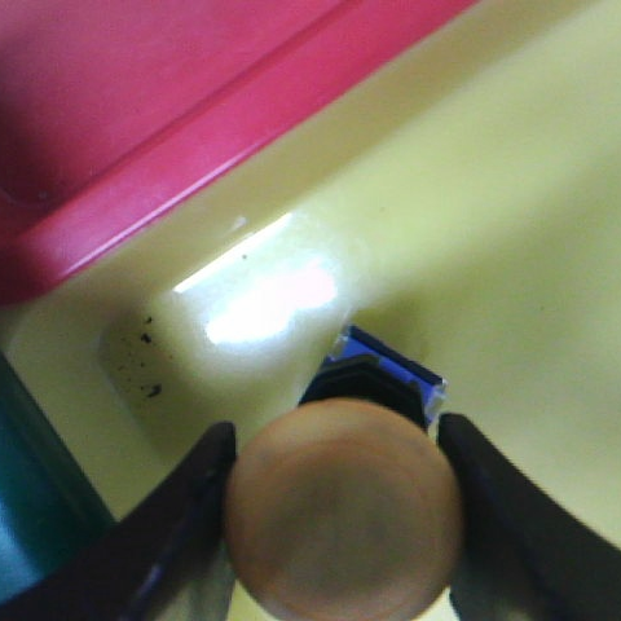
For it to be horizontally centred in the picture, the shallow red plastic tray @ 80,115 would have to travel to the right.
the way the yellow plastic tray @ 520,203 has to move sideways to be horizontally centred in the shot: left.
